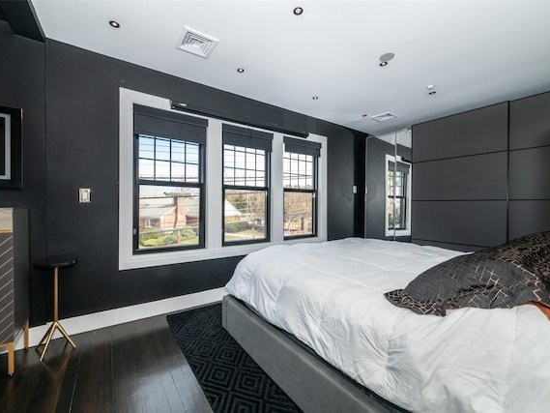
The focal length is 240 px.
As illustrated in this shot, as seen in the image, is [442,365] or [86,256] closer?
[442,365]

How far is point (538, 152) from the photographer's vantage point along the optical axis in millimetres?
2905

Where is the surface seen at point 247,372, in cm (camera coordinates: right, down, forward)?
(-20, 123, 178)

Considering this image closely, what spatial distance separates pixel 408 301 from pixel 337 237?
3.50m

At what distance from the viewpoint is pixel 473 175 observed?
3420mm

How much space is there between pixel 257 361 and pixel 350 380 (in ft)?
2.85

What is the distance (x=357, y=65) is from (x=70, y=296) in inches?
149

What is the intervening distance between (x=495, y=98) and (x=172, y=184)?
451 centimetres

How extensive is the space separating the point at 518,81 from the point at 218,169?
3829 millimetres

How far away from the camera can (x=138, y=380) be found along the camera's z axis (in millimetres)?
1706

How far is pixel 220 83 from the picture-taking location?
3.05 meters

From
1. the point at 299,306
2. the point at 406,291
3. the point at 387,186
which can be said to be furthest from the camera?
the point at 387,186

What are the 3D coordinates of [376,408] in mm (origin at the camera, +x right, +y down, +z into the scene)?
(437, 871, 1037)

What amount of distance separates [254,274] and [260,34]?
2118 mm

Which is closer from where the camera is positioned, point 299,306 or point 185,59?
point 299,306

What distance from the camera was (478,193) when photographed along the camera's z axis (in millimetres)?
3373

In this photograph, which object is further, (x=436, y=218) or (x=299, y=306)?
(x=436, y=218)

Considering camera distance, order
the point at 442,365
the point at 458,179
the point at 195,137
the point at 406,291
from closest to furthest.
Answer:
the point at 442,365, the point at 406,291, the point at 195,137, the point at 458,179

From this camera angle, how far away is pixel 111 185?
2.50 m

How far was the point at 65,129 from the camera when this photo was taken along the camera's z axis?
229 cm

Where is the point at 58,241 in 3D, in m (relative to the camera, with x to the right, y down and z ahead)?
(-2.04, 0.33, 2.25)

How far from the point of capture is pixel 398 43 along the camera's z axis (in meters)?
2.27

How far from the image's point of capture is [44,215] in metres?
2.19
